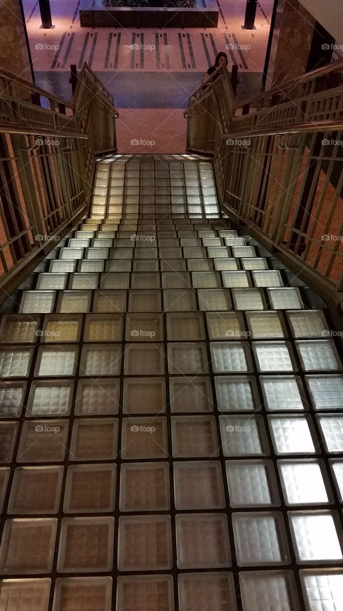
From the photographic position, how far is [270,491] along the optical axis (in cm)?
154

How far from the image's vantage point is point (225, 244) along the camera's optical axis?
11.3 ft

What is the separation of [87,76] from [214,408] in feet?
15.7

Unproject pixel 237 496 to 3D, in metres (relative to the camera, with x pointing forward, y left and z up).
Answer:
(1.53, -0.27, -0.78)

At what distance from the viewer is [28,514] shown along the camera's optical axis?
1.47 metres

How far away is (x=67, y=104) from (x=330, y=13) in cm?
281

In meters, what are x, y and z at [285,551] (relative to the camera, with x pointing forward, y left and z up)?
(1.41, -0.43, -0.92)

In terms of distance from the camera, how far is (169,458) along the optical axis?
1.63 metres

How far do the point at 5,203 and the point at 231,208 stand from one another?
2.63 m

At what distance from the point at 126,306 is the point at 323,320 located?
3.75 feet

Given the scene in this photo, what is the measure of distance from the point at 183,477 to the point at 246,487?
26 cm

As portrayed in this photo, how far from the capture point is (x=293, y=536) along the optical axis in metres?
1.44

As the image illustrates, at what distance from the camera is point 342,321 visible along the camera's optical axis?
6.81ft

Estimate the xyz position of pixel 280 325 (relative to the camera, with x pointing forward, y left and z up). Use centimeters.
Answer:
(212, -61, -11)

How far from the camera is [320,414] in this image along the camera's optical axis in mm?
1752

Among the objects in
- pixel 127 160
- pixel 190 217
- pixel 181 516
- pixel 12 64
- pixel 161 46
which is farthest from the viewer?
pixel 161 46

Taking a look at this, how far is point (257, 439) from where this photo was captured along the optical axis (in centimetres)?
168

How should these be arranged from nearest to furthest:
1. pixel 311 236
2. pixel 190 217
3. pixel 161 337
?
1. pixel 161 337
2. pixel 311 236
3. pixel 190 217

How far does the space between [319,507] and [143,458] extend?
74 cm

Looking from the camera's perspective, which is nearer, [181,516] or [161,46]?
[181,516]

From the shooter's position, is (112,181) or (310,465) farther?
(112,181)

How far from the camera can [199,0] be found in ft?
38.9

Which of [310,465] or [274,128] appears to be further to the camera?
[274,128]
